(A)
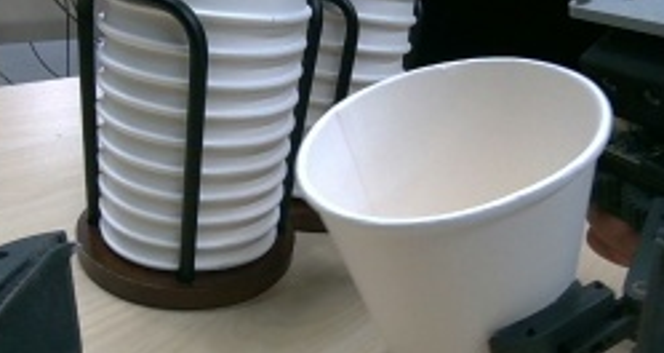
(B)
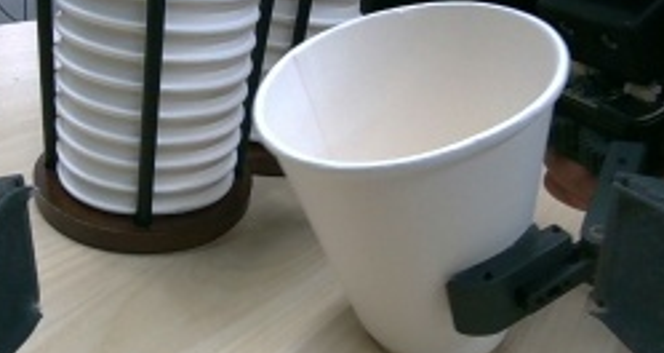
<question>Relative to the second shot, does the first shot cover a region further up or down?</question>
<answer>Up</answer>
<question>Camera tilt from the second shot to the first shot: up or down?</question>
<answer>Up</answer>
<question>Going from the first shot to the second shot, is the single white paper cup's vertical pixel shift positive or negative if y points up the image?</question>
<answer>Positive</answer>
